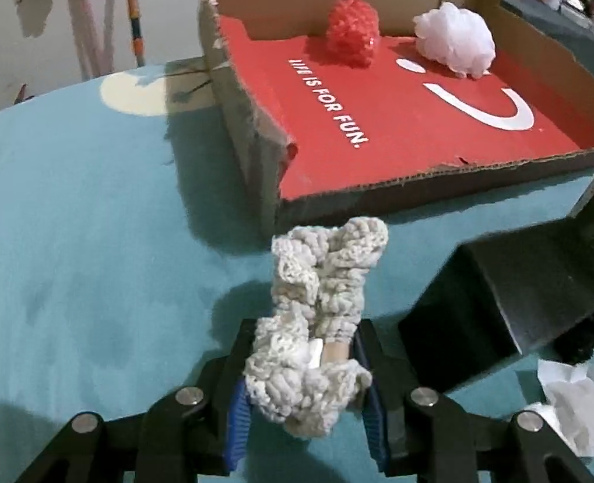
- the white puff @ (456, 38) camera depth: 29.4cm
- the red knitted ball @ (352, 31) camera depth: 27.3cm
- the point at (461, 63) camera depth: 30.9cm
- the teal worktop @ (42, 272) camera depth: 15.9cm
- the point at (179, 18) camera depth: 101.0cm
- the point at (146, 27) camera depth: 99.3cm
